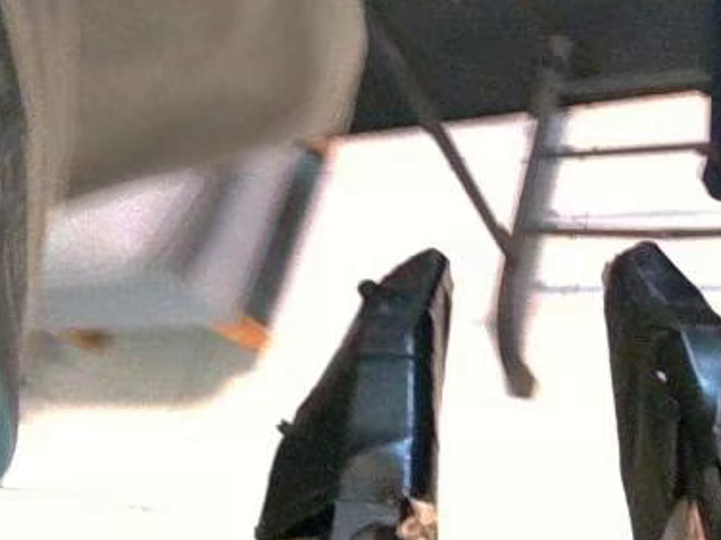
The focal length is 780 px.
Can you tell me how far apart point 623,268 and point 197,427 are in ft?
3.127

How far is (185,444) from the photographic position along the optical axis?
992 millimetres

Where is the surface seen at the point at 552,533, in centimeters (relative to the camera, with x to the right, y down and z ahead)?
(17.9, 24.2, 73.0)

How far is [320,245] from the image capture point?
1.086m

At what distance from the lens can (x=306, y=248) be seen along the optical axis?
1.091 metres

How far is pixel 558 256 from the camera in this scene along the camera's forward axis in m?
0.877

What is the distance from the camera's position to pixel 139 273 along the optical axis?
821mm

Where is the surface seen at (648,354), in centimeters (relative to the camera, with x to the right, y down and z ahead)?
(2.9, 0.8, 7.6)

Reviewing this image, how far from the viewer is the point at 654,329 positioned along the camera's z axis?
0.077 m

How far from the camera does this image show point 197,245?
0.838 metres

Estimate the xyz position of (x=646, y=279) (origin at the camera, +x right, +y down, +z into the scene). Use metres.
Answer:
(0.033, 0.001, 0.086)

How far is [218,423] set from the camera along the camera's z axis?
989mm

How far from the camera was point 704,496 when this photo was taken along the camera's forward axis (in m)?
0.064
